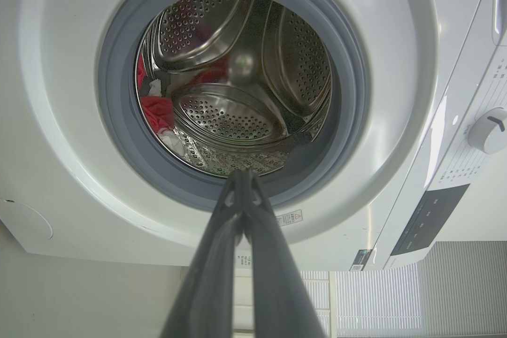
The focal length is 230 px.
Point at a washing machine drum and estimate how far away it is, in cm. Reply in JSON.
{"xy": [231, 95], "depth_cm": 68.8}
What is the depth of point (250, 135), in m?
0.755
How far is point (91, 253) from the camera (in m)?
0.446
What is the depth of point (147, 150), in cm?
36.4
